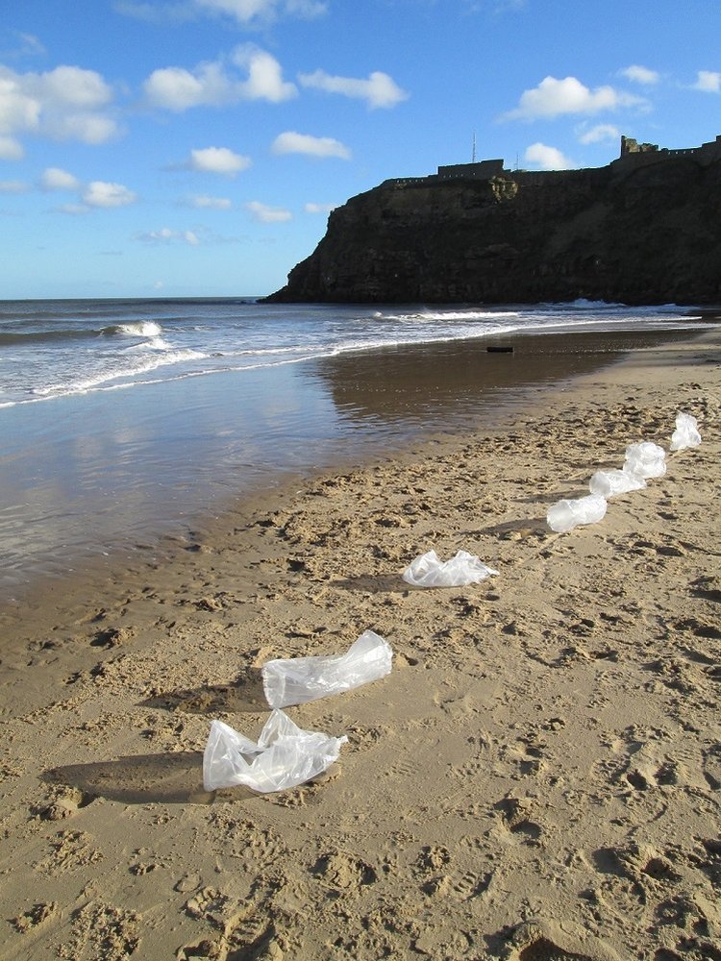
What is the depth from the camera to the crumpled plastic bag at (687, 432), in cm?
671.5
